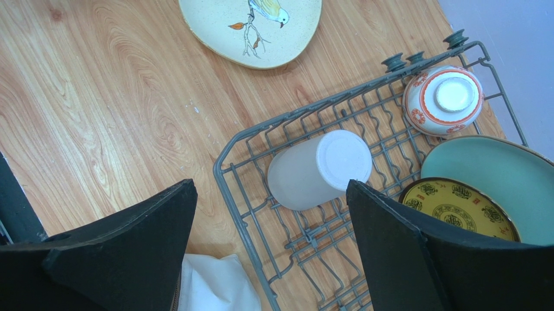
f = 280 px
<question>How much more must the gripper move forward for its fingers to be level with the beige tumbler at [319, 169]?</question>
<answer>Around 7.1 cm</answer>
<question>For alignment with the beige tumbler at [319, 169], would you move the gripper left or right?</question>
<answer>Right</answer>
